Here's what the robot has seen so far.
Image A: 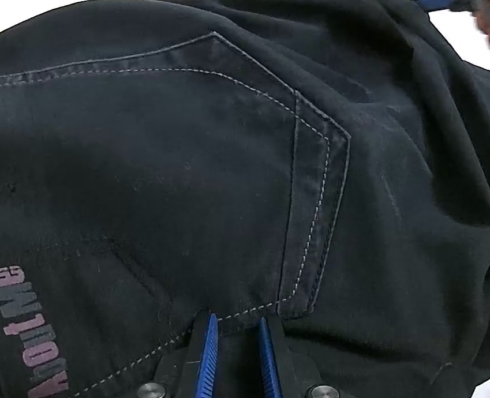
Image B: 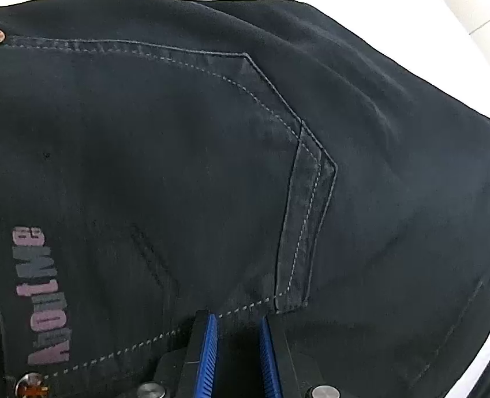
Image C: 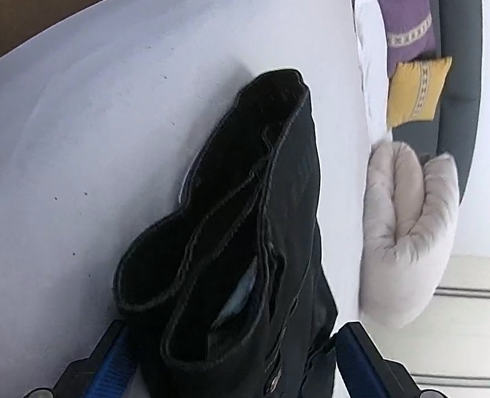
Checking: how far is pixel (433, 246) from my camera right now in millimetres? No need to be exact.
About 1141 millimetres.
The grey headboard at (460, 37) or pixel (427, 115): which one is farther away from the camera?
The more distant is pixel (427, 115).
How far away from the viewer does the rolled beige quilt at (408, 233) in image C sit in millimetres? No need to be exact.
Roughly 1227 millimetres.
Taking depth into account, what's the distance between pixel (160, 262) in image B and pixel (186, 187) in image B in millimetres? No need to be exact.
Close to 32 millimetres.
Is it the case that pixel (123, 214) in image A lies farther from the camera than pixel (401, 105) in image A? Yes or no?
no
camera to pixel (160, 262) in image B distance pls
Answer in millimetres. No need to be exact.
The camera is 127 millimetres from pixel (160, 262) in image B.
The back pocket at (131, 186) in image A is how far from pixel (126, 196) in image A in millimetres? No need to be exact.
They're about 4 millimetres apart.
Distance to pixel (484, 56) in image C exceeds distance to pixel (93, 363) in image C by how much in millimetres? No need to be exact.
Approximately 1470 millimetres.
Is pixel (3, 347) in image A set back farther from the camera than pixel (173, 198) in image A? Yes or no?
no
